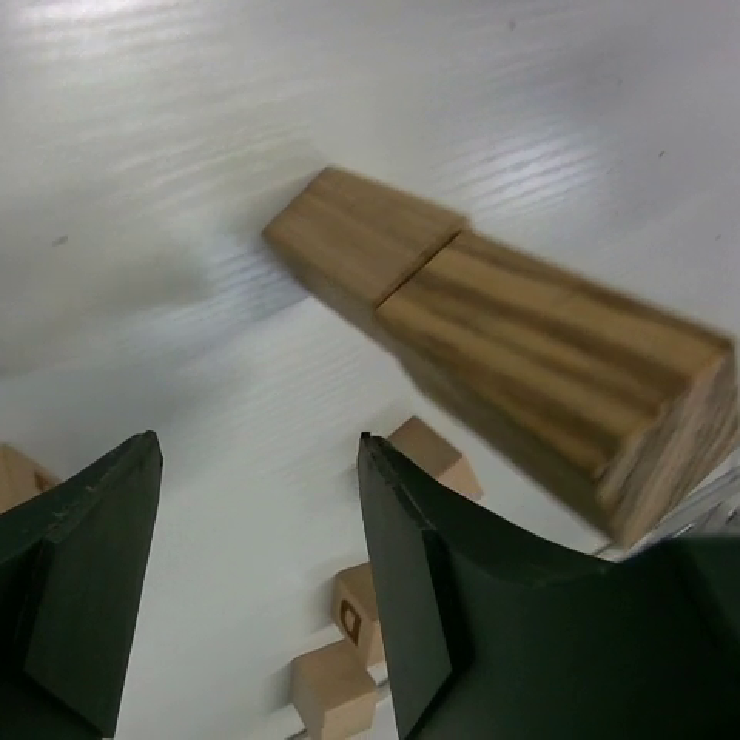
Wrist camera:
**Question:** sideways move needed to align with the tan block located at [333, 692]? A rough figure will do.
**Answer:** 29 mm to the right

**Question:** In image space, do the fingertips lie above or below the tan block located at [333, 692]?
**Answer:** above

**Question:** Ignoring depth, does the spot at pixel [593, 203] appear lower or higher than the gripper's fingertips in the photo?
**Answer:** higher

